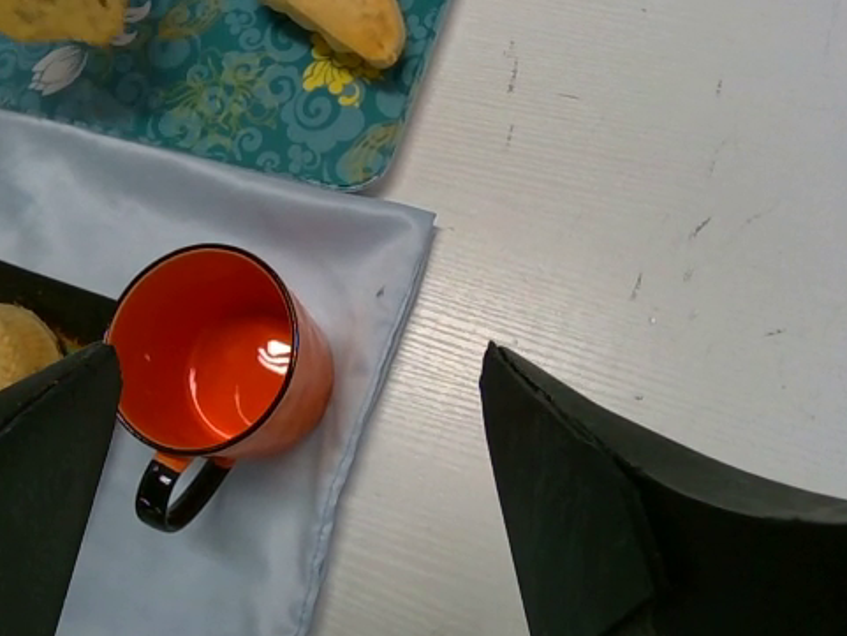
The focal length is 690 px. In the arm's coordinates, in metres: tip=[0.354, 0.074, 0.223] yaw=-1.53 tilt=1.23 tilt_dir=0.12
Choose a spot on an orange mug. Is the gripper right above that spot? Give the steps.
Orange mug: at (228, 370)
Spot straight below the gripper: (401, 454)
Offset right in the image ≈ -0.088 m
Offset up in the image ≈ 0.043 m
Image right, in the arm's axes = (cos(yaw), sin(yaw)) = (cos(-1.53), sin(-1.53)) = (0.041, -0.999)
Image up, in the arm's axes = (-sin(yaw), cos(yaw)) = (0.999, 0.041)
Move = offset right × image right + offset up × image up = -0.088 × (0.041, -0.999) + 0.043 × (0.999, 0.041) = (0.039, 0.090) m
Target = tip + move = (0.354, 0.074) + (0.039, 0.090) = (0.393, 0.164) m
Distance to move = √(0.039² + 0.090²) = 0.098 m
Lined up (within 0.02 m)? 0.098 ≥ 0.02, so no
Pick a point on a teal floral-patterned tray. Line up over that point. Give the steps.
Teal floral-patterned tray: at (212, 76)
Spot straight below the gripper: (401, 454)
Offset right in the image ≈ -0.109 m
Offset up in the image ≈ 0.225 m
Image right, in the arm's axes = (cos(yaw), sin(yaw)) = (cos(-1.53), sin(-1.53)) = (0.041, -0.999)
Image up, in the arm's axes = (-sin(yaw), cos(yaw)) = (0.999, 0.041)
Move = offset right × image right + offset up × image up = -0.109 × (0.041, -0.999) + 0.225 × (0.999, 0.041) = (0.220, 0.118) m
Target = tip + move = (0.354, 0.074) + (0.220, 0.118) = (0.574, 0.192) m
Distance to move = √(0.220² + 0.118²) = 0.250 m
Already lined up (within 0.02 m)? 0.250 ≥ 0.02, so no
